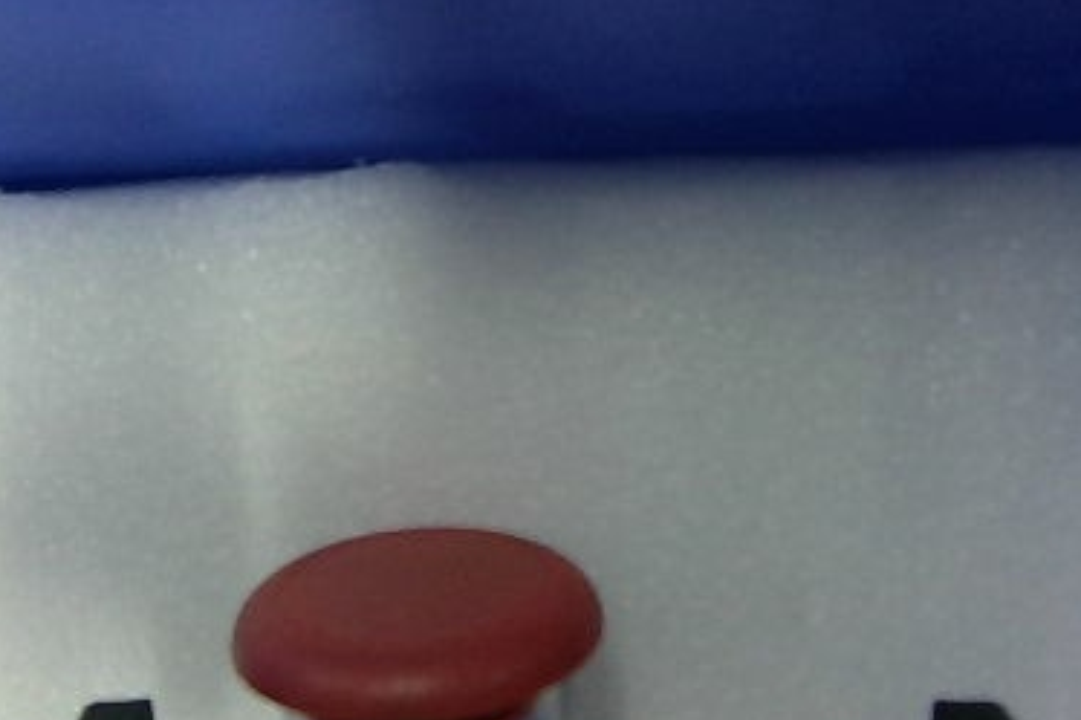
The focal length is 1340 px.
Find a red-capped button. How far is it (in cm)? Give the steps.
Position in the image: (417, 637)
Endpoints: (235, 637), (596, 637)
Apparent size = 596 - 235 = 361 px
Physical size: about 4.2 cm
Depth = focal length * physical size / apparent size = 1340 * 4.2 / 361 = 15.6 cm
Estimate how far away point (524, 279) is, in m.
0.18
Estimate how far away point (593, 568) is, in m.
0.18
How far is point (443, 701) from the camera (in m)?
0.14
